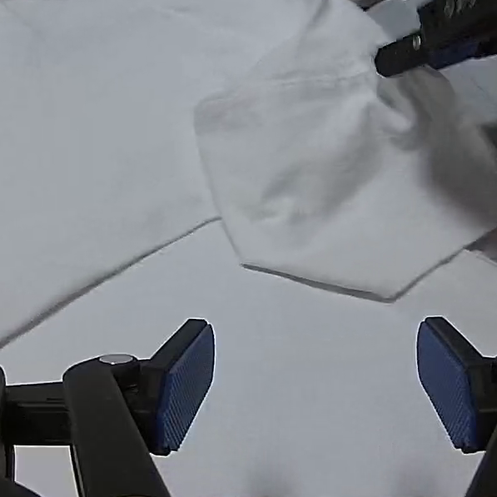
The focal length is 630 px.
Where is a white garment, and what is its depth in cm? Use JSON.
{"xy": [350, 179], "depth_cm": 35.4}
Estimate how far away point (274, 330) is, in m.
0.306
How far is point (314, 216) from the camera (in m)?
0.349
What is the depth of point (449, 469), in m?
0.269
